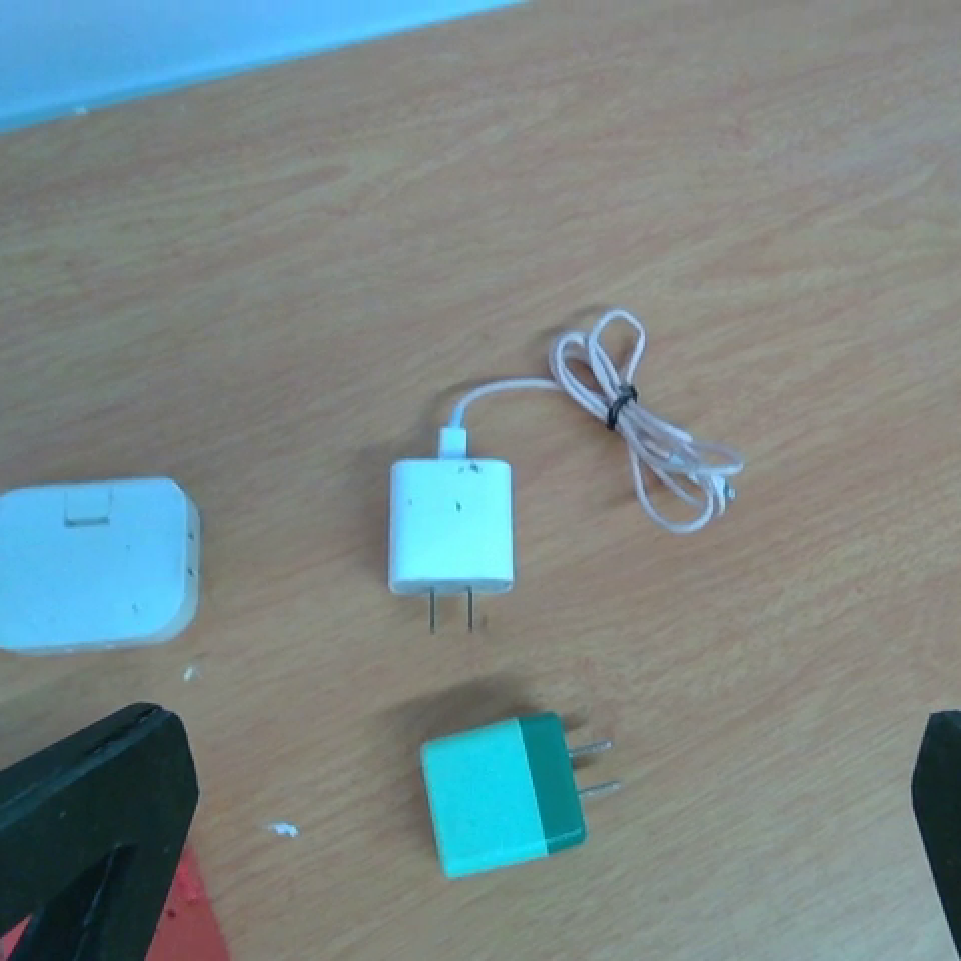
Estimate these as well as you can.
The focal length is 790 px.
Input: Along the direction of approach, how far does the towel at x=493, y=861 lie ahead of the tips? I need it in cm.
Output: I don't see the towel anywhere in the frame.
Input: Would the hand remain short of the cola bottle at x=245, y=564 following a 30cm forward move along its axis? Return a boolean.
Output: The camera can't see the cola bottle from here.
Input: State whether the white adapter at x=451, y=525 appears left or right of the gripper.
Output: From the hand's current position, the white adapter at x=451, y=525 is to the left.
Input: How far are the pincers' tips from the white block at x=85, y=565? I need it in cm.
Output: Right now, the white block at x=85, y=565 is 22.1cm from the gripper tips.
